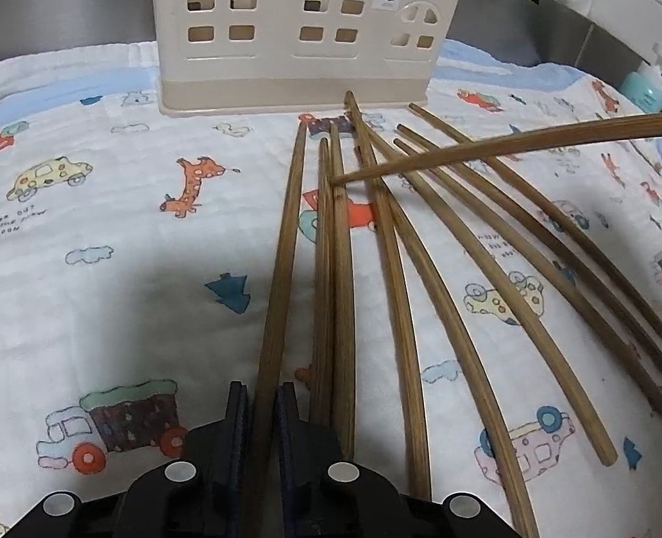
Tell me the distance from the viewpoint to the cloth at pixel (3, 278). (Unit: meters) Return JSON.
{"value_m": 0.125}

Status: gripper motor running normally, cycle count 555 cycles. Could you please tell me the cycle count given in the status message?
The status message gives a cycle count of 555 cycles.

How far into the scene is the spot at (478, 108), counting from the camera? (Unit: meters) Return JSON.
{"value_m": 0.302}

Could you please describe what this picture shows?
A black gripper is positioned around one of several brown wooden chopstick-like sticks spread on a white cloth printed with cartoon vehicles and animals, with a cream plastic container behind them.

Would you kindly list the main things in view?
In view are brown wooden sticks, a printed white cloth, a cream plastic container with square holes, and a black gripper.

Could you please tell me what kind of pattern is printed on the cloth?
The cloth has a colourful cartoon print of cars, trucks, clouds, trees and giraffes.

